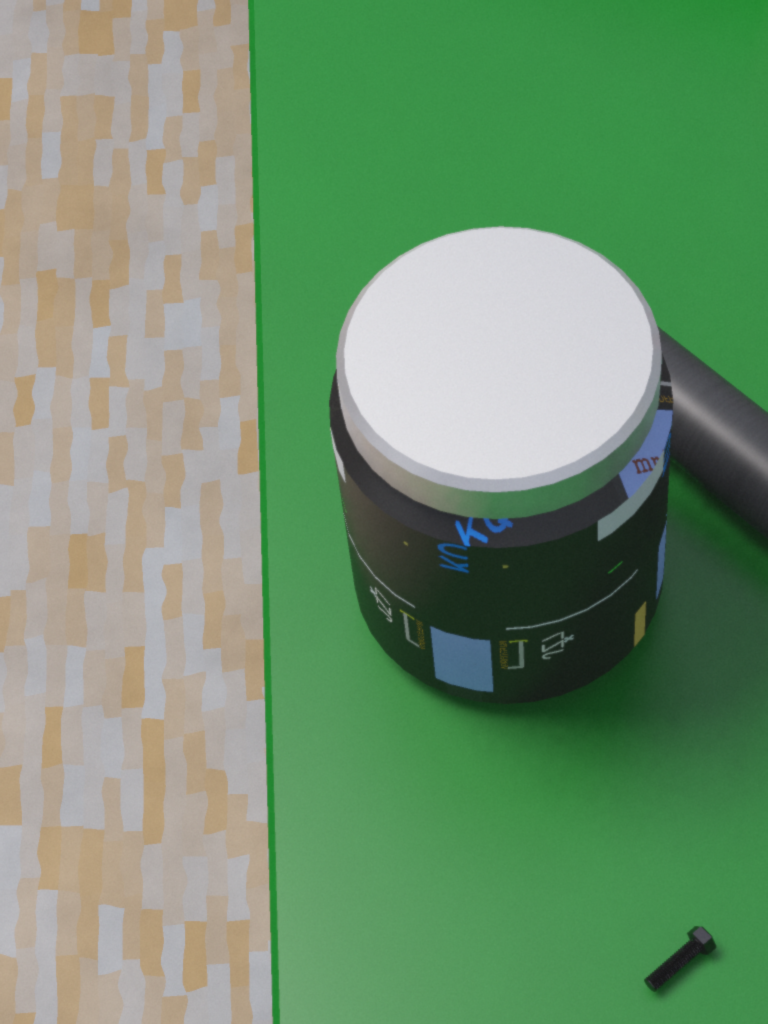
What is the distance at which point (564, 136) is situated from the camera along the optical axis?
2.346 feet

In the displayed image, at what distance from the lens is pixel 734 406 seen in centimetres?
63.2

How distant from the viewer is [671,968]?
57.5cm

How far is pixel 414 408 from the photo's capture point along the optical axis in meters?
0.547

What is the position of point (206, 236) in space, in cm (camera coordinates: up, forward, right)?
(19.2, 174.1, -12.4)

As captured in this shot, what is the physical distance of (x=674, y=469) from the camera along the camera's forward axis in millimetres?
653

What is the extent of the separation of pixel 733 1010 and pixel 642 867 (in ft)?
0.134

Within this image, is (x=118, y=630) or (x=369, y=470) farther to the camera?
(x=118, y=630)

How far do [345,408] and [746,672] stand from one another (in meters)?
0.135

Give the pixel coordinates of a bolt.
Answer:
(682, 957)

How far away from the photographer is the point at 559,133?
0.716 metres

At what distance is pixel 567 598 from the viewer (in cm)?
57.4

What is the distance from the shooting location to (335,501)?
65.5cm

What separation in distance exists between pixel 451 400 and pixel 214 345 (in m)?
1.154

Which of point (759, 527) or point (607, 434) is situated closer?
point (607, 434)

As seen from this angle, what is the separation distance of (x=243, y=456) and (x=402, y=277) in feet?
3.541

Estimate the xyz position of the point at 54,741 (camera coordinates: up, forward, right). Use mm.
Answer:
(-141, 1539, -203)

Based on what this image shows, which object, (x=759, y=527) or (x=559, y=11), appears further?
(x=559, y=11)
